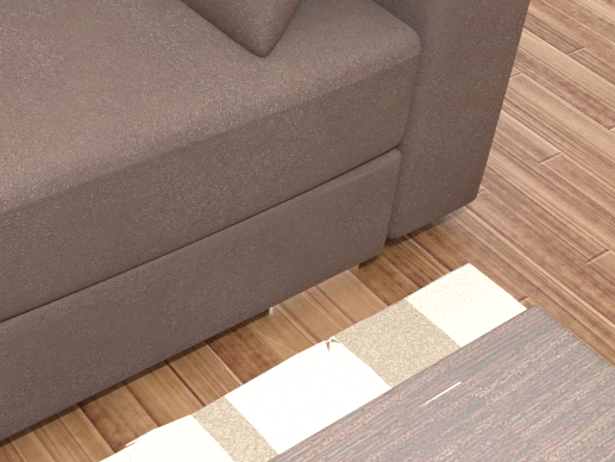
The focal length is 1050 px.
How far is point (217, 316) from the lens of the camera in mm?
1809

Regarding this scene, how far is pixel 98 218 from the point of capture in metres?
1.47

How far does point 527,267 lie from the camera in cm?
214

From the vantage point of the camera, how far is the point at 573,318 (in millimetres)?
2043

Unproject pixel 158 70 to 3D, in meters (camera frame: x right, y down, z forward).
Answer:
(-0.22, -0.23, 1.54)

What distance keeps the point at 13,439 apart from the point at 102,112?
0.59 metres

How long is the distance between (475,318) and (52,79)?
938mm

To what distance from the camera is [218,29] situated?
1.64 m

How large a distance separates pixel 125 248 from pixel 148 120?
0.20 m

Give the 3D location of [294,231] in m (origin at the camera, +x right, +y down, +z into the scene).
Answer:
(-0.02, 0.00, 1.81)

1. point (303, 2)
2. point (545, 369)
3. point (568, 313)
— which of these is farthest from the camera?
point (568, 313)

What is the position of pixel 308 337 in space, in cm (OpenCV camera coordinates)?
(0, 20, 194)

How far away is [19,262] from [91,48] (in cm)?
34

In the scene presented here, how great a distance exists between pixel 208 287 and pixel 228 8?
0.46m

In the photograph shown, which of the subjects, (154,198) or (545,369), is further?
(154,198)

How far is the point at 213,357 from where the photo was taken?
6.16 ft

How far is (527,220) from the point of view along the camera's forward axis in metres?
2.25

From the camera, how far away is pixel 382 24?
1730 mm

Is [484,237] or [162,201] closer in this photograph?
[162,201]

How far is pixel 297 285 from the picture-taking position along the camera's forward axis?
1916mm

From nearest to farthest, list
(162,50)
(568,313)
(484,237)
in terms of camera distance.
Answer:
(162,50), (568,313), (484,237)

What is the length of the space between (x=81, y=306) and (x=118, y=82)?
0.34 m
